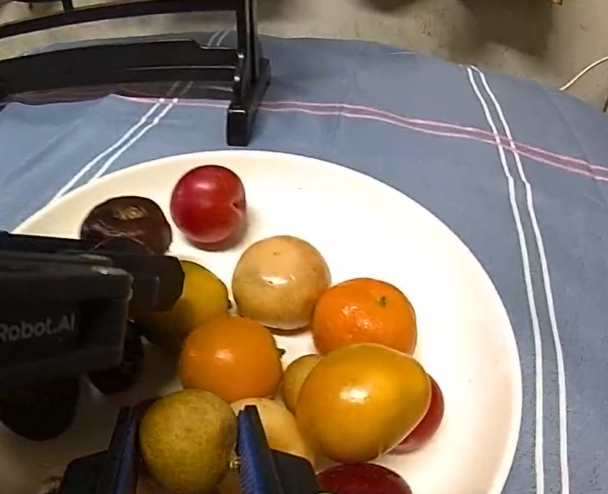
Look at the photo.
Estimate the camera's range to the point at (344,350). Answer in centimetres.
13.8 cm

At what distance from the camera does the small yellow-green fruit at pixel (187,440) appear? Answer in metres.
0.102 m

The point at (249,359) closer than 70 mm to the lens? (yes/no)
no

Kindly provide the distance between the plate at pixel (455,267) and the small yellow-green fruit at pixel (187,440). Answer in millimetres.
155 mm

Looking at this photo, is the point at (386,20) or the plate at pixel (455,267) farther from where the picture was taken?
the point at (386,20)

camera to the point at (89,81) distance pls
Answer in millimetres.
393 mm

